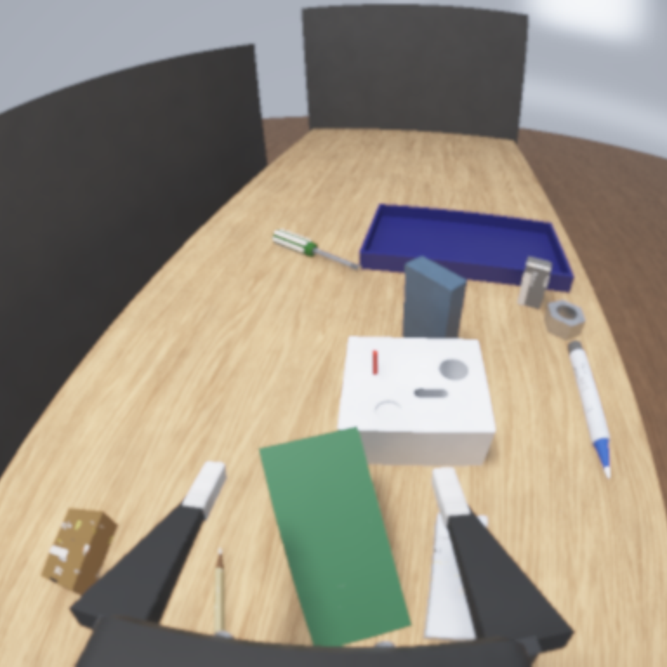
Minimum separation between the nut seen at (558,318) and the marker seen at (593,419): 1.4 cm
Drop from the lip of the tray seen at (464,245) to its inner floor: 1.8 cm
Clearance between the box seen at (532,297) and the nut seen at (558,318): 1.4 cm
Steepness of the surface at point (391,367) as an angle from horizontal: 0 degrees
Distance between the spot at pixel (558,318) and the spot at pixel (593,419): 12.1 cm
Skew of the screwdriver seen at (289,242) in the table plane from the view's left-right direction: 42 degrees
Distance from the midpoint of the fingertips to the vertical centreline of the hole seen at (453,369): 14.8 cm
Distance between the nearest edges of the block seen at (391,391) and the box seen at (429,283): 1.5 cm
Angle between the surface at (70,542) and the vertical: 66 degrees
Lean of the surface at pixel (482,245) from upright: 90 degrees
